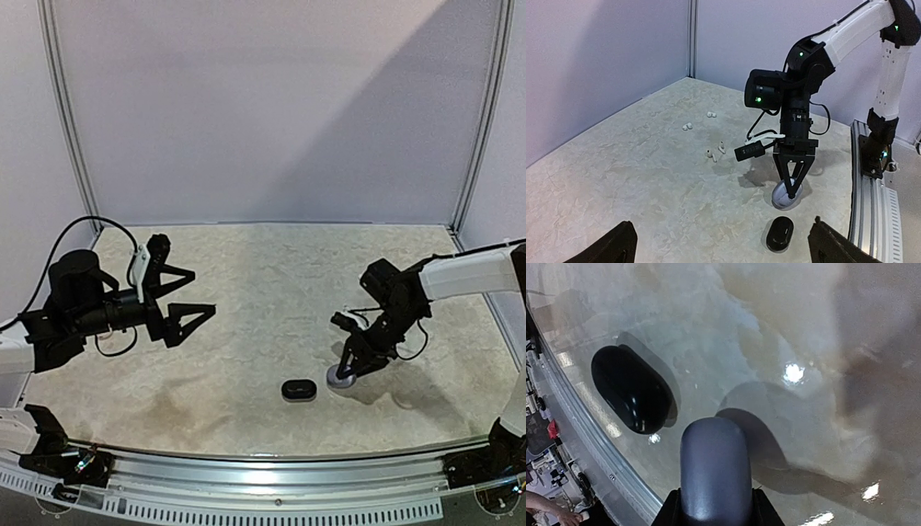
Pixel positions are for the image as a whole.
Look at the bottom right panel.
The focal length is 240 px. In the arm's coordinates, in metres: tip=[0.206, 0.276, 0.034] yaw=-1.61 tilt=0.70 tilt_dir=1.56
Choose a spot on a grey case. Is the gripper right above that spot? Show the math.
Grey case: pixel (715, 467)
Spot straight below the gripper: (752, 465)
Error right in the picture ~ 0.002 m
Error up in the picture ~ 0.027 m
Picture right, in the arm's axes = (cos(yaw), sin(yaw)) = (cos(-1.61), sin(-1.61)) = (-0.039, -0.999)
Picture up, in the arm's axes = (-sin(yaw), cos(yaw)) = (0.999, -0.039)
Move = error right * picture right + error up * picture up = 0.002 * (-0.039, -0.999) + 0.027 * (0.999, -0.039) = (0.027, -0.003) m
Target = tip + move = (0.206, 0.276) + (0.027, -0.003) = (0.233, 0.273) m
Length of the move = sqrt(0.027**2 + (-0.003)**2) = 0.027 m
Lined up (within 0.02 m)? 0.027 >= 0.02, so no
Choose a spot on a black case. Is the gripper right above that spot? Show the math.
Black case: pixel (633, 389)
Spot straight below the gripper: (752, 465)
Error right in the picture ~ -0.063 m
Error up in the picture ~ 0.031 m
Picture right, in the arm's axes = (cos(yaw), sin(yaw)) = (cos(-1.61), sin(-1.61)) = (-0.039, -0.999)
Picture up, in the arm's axes = (-sin(yaw), cos(yaw)) = (0.999, -0.039)
Move = error right * picture right + error up * picture up = -0.063 * (-0.039, -0.999) + 0.031 * (0.999, -0.039) = (0.033, 0.062) m
Target = tip + move = (0.206, 0.276) + (0.033, 0.062) = (0.239, 0.338) m
Length of the move = sqrt(0.033**2 + 0.062**2) = 0.070 m
Lined up (within 0.02 m)? 0.070 >= 0.02, so no
